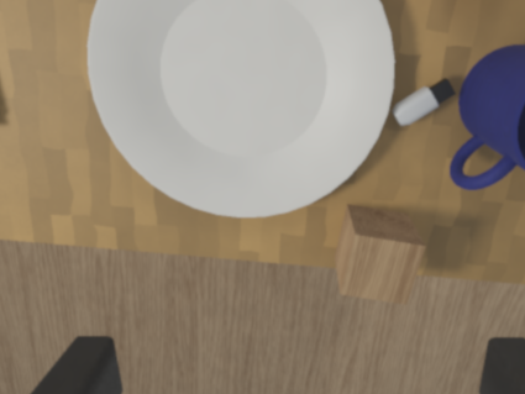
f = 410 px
How far must you still advance to be level with the plug at column 423, row 101 in cm? 24.0 centimetres
Determine how far the end effector tips are from the plate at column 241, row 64. [cm] 26.0 centimetres
Where along the depth axis is pixel column 461, row 164, counting from the camera in cm? 30.7 centimetres
What forward advance puts the fingertips level with pixel column 248, row 173 in cm? 24.8 centimetres
Is the robot's tool lined up with pixel column 248, row 173, allowing 3.1 centimetres of error? Yes or no? no
